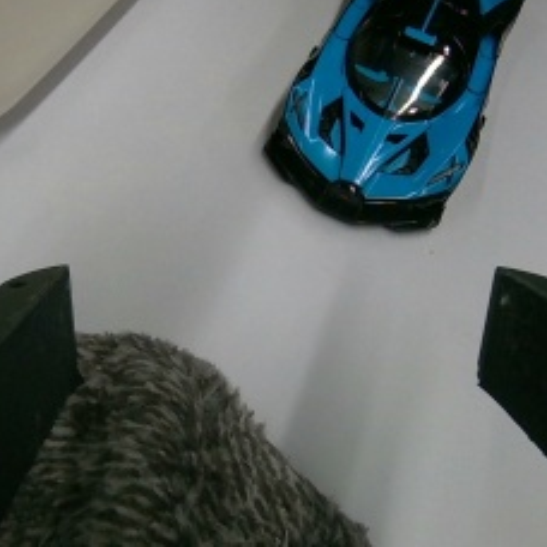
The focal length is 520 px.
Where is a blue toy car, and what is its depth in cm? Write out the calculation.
Location: (373, 142)
Edges: (321, 45), (480, 113)
Size in pixels = sqrt((480 - 321)**2 + (113 - 45)**2) = 173 px
Real size ~ 6.2 cm
Depth = focal length * real size / size in pixels = 520 * 6.2 / 173 = 18.6 cm
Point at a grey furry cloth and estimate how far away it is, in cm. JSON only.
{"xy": [159, 471], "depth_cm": 8.8}
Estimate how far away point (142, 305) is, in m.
0.160
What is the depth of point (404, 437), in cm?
14.9
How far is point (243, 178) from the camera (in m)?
0.188
